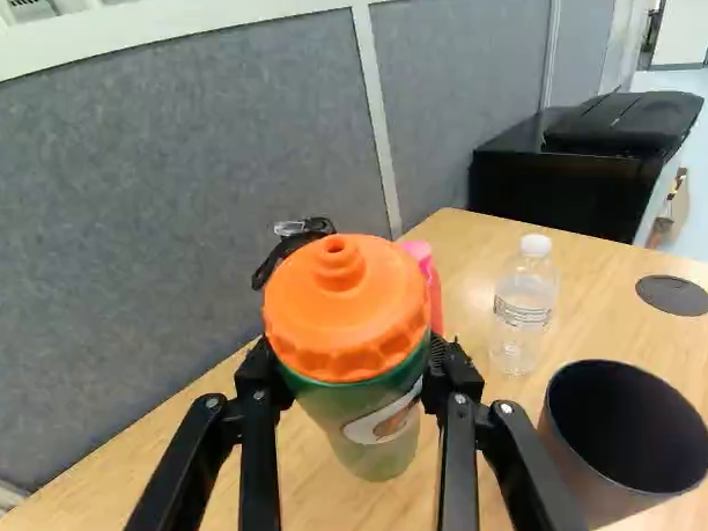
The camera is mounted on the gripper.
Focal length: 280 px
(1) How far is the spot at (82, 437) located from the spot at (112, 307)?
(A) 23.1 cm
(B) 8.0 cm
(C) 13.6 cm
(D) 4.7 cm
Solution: A
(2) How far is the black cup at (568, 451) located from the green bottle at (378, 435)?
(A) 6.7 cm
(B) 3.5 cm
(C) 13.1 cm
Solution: C
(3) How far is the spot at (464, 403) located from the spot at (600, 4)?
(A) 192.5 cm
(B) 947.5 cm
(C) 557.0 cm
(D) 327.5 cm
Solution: A
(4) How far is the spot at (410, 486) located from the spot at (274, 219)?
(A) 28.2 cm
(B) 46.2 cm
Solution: B
